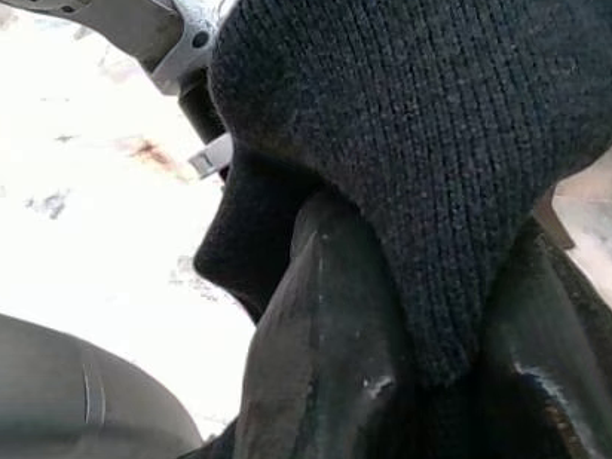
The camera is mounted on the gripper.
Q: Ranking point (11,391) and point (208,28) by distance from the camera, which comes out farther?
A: point (11,391)
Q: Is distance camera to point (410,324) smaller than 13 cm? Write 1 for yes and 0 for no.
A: 1
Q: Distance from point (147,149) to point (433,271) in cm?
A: 127.3 cm
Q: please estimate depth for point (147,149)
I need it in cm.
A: 127.5 cm
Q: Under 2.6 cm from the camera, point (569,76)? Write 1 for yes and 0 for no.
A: 0
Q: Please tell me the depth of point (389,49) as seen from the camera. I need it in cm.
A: 6.3 cm
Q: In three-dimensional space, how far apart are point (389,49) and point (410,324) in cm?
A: 2.9 cm
